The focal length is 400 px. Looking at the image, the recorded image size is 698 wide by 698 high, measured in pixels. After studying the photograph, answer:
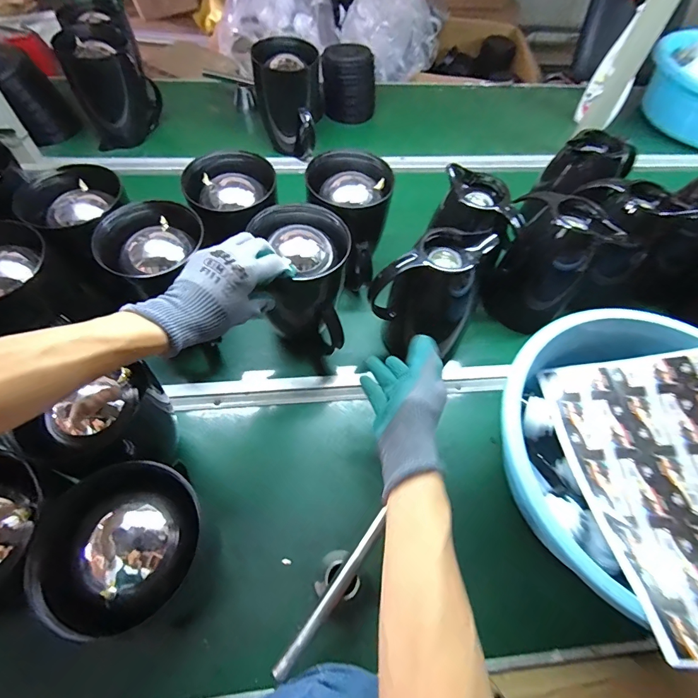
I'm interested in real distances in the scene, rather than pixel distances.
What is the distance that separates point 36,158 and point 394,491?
991 mm

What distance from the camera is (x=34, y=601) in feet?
0.987

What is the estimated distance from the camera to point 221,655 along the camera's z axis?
43.6 cm

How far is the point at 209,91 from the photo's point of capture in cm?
103.1

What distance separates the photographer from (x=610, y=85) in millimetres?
814

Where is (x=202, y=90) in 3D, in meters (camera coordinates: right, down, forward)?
(-0.373, -0.660, 1.016)

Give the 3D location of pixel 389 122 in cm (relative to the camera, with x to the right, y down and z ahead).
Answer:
(10.4, -57.9, 101.5)

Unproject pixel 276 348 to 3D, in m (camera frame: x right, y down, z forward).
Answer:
(-0.120, -0.001, 0.655)

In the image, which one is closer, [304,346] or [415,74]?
[304,346]

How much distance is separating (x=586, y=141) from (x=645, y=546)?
2.038ft

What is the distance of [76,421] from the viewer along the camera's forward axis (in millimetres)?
397

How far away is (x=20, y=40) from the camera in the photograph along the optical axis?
3.603ft

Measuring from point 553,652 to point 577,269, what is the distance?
49.5 cm

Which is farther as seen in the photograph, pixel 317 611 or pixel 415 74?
pixel 415 74

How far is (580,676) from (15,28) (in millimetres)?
1805

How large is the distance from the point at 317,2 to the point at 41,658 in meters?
1.926

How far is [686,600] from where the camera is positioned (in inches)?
14.73

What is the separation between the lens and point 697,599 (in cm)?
37.6

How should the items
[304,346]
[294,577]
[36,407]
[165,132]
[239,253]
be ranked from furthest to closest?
[165,132], [304,346], [294,577], [239,253], [36,407]

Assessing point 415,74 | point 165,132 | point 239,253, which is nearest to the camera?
point 239,253

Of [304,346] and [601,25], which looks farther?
[601,25]

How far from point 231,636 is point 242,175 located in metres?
0.592

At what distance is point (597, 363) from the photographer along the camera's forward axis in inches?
22.05
